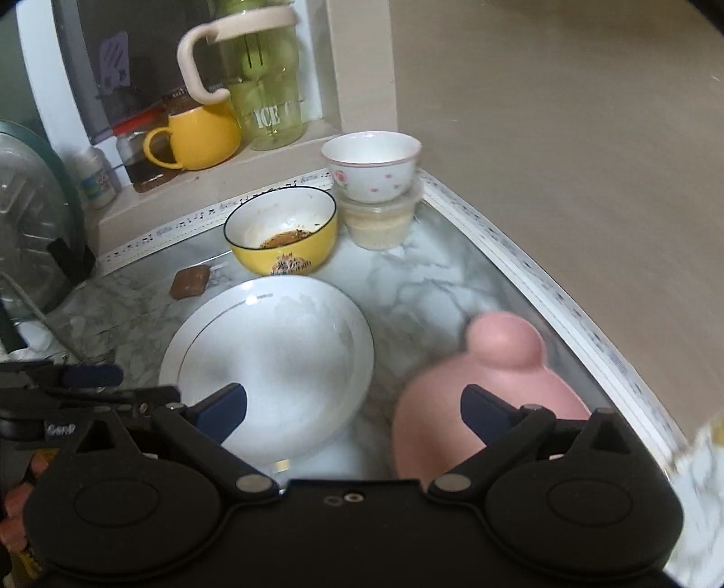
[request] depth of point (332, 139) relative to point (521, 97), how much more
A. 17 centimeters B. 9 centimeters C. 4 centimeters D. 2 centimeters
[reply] A.
